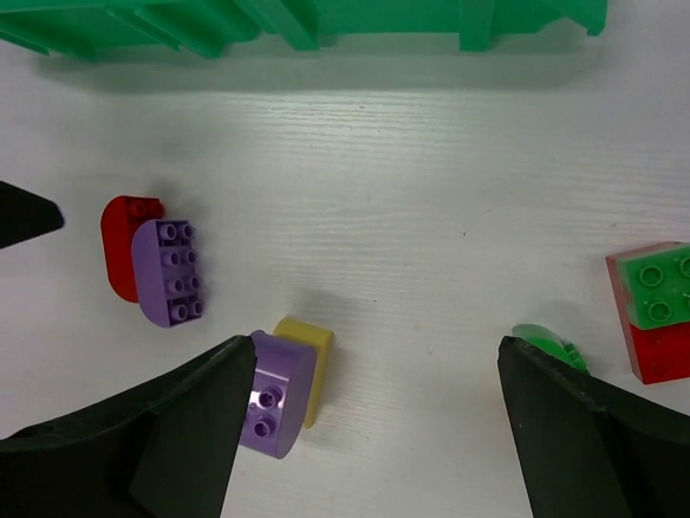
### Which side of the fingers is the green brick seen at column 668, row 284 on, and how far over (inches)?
4.9 inches to the right

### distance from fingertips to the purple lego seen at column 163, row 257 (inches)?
6.8 inches

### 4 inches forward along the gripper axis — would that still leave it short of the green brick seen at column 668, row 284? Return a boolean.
false

